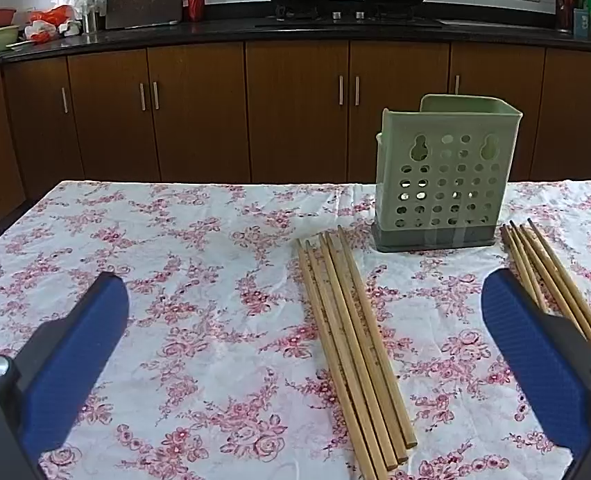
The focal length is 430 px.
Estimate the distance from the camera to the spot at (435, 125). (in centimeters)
approximately 33.6 centimetres

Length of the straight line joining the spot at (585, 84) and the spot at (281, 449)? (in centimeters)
approximately 176.2 centimetres

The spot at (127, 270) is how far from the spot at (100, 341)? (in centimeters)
approximately 30.3 centimetres

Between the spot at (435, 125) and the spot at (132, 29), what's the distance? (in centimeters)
approximately 178.0 centimetres

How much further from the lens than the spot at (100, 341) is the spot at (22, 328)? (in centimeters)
approximately 20.1 centimetres

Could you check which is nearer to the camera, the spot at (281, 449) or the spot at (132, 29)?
the spot at (281, 449)

